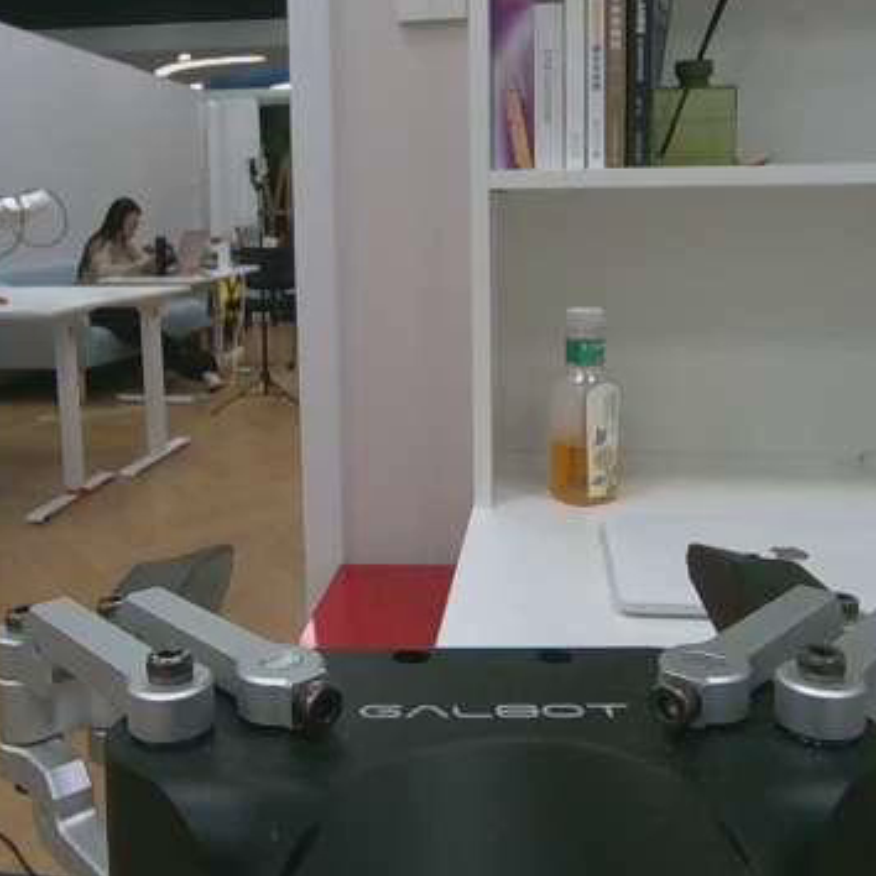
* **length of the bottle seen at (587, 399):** 20.5cm
